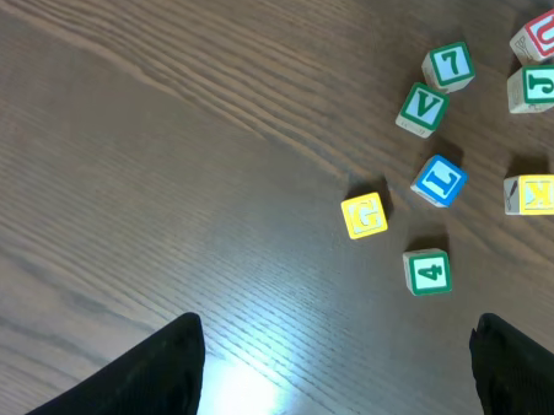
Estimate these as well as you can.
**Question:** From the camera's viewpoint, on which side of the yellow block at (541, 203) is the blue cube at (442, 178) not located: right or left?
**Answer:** right

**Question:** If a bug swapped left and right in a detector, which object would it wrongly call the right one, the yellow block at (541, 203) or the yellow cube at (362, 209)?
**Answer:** the yellow cube

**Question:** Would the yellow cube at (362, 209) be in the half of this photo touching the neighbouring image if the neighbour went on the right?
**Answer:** yes

